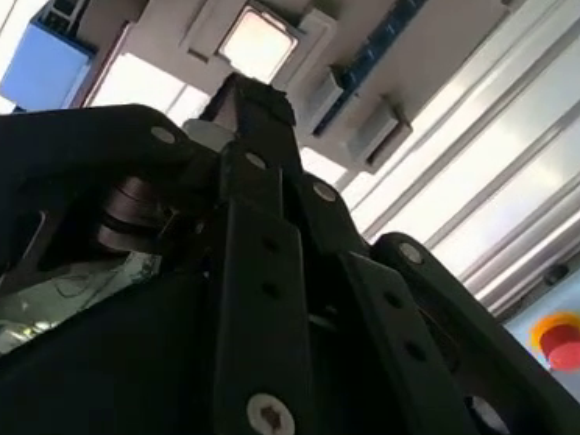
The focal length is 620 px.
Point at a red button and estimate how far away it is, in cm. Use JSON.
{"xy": [568, 350], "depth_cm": 38.5}
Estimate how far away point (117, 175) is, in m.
0.103
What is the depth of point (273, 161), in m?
0.128
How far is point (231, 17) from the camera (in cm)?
31.7
